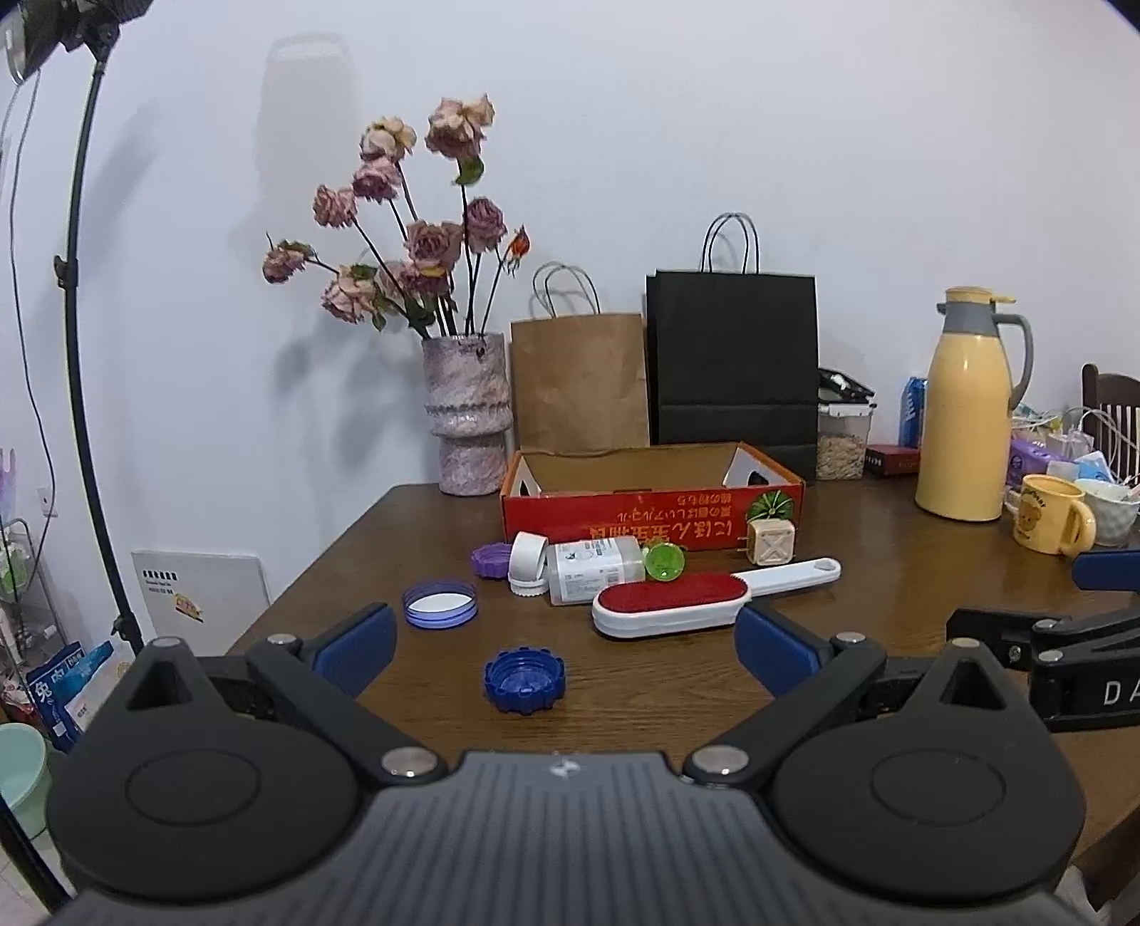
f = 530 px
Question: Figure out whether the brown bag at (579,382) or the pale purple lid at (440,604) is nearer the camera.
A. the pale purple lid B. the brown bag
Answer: A

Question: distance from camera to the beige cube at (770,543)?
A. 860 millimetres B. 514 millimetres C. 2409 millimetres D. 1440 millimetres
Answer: B

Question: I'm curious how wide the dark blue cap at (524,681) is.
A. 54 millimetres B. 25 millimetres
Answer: A

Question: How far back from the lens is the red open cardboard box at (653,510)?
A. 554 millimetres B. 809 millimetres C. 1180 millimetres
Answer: A

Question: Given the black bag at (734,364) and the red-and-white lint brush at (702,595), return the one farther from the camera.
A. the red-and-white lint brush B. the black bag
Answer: B

